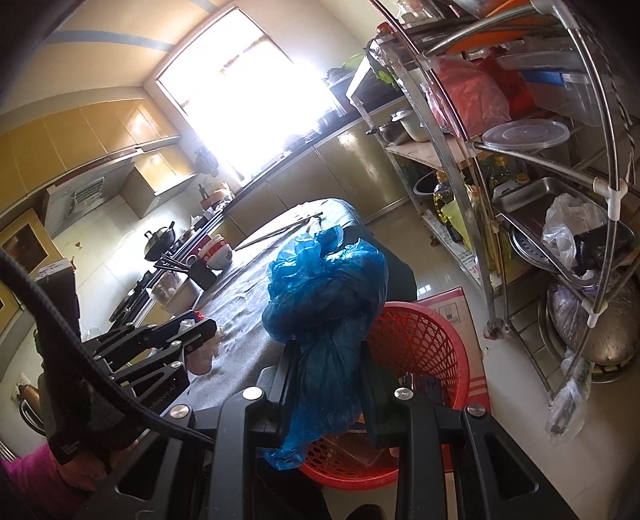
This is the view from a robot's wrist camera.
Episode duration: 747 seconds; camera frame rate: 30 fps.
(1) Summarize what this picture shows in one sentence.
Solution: A black gripper holds a crumpled blue plastic bag over a red plastic basket in a cluttered kitchen.
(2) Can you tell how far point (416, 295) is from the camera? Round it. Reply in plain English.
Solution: About 60 centimetres.
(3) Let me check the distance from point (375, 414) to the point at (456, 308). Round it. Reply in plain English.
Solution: approx 40 centimetres
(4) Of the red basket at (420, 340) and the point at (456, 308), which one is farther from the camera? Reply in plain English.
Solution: It's the point at (456, 308).
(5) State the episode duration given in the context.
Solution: The episode duration is 747 seconds.
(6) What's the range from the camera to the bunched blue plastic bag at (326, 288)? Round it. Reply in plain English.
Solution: 11 centimetres, roughly.
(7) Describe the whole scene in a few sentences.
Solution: This is a tilted wide-angle view of a kitchen with yellowish cabinets, a bright window and a covered table holding bowls and utensils. A metal rack on the right is packed with pans, containers and plastic bags. In the foreground, black gripper jaws hold a blue plastic bag above a red basket, and another gripper is visible on the left.
